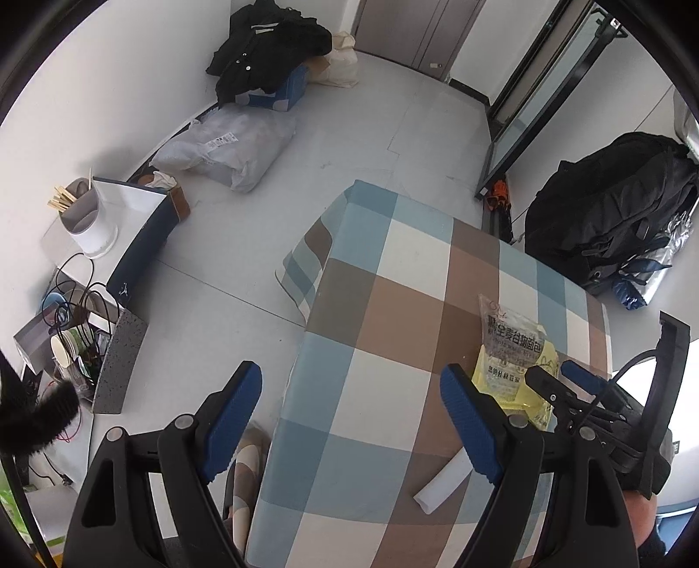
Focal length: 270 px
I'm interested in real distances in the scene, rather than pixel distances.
Can you estimate how far point 489,86 is from point 265,251?
approximately 223.8 cm
Has point 187,435 got more than 10 cm of space between it and the camera? Yes or no?
no
How much is the distance from point 475,122 to point 531,208?
approximately 128.7 cm
Quick one: point 475,122 or point 357,511, which is farther out from the camera?
point 475,122
Point 489,86 and point 373,523: which is further from the camera?
point 489,86
Tell me how far into the scene point 531,208 sits, measured from the camera.
approximately 54.1 cm
What's the camera depth reading for point 265,251?
approximately 68.1 cm
I need the actual distance from point 357,511 to point 373,523, not the on-screen one.
approximately 1.8 cm
